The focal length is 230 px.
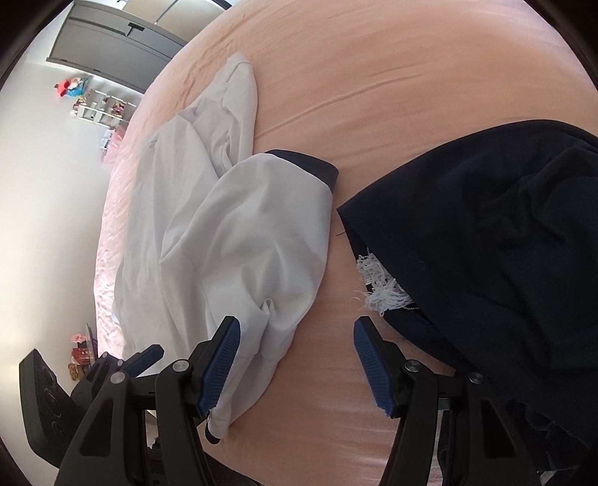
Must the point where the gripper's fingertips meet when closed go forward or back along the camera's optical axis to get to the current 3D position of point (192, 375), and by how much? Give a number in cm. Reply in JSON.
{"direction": "back", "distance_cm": 5.8}

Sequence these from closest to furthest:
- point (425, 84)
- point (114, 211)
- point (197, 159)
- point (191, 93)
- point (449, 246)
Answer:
point (449, 246) → point (425, 84) → point (197, 159) → point (191, 93) → point (114, 211)

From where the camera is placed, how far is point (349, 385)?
0.134 metres

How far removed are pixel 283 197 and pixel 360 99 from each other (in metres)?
0.117

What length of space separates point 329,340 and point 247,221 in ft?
0.313

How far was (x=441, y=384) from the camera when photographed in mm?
67

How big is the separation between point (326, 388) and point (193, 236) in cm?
14.4

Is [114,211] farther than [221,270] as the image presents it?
Yes

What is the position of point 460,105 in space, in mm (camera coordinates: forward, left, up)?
(110, -121, 114)

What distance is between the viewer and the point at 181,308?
6.26 inches

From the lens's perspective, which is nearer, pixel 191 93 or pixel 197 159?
pixel 197 159

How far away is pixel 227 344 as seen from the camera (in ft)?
0.326

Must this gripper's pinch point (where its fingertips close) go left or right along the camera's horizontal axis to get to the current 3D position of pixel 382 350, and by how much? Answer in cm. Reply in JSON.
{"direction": "right", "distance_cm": 3.4}

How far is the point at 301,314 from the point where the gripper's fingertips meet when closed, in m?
0.011

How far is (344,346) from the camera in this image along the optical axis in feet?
0.464

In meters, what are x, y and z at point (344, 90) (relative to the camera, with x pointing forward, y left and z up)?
(0.167, -0.041, 0.154)

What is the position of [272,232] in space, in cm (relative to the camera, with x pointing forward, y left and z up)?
(14.1, 1.7, 1.6)

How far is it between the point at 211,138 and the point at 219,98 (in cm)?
7.0

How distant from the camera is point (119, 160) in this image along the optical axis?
700 mm

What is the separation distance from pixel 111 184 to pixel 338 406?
1.075 meters

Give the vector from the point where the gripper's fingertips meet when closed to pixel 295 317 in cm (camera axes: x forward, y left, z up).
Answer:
(1.1, 0.4, -0.1)

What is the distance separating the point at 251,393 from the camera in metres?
0.157

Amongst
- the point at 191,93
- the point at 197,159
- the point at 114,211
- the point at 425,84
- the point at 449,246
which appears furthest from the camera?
the point at 114,211

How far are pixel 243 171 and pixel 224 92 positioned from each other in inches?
8.32

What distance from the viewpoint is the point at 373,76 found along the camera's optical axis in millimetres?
152

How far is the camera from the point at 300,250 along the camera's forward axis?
14.2 cm

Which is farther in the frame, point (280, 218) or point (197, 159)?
point (197, 159)
